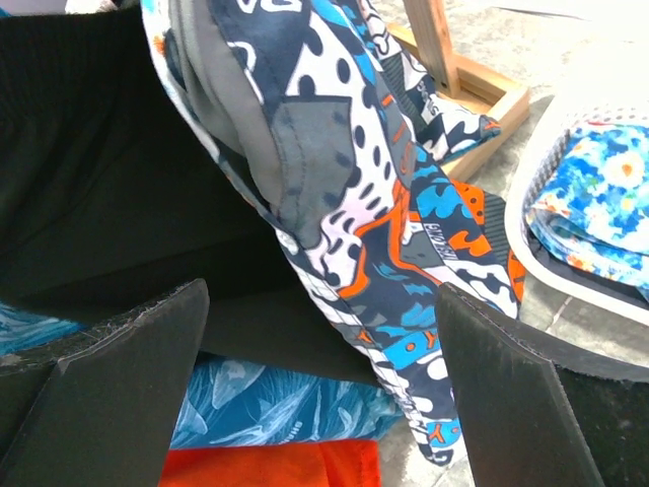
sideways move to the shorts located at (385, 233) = 3.8 centimetres to the right
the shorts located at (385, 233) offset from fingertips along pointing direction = 8.3 centimetres
